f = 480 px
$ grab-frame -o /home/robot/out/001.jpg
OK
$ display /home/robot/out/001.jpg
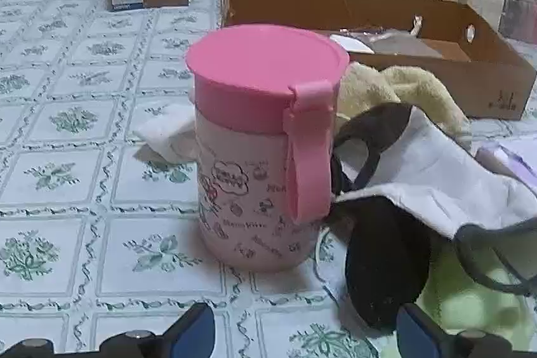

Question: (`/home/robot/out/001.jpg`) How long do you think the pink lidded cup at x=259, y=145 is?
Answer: 15.6 centimeters

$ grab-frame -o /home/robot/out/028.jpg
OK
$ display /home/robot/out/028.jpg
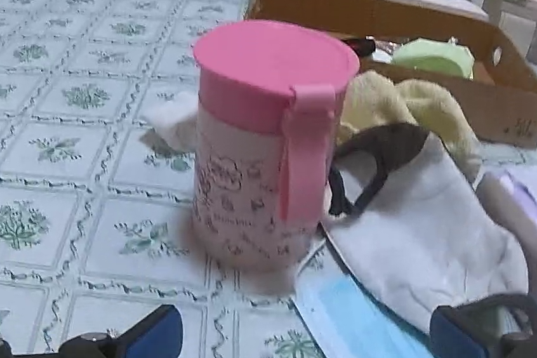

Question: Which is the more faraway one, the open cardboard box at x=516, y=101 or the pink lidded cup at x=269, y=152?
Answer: the open cardboard box

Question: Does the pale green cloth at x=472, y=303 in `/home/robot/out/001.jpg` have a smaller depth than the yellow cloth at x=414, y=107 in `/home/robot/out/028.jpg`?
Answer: yes

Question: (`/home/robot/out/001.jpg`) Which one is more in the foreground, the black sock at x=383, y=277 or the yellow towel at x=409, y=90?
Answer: the black sock

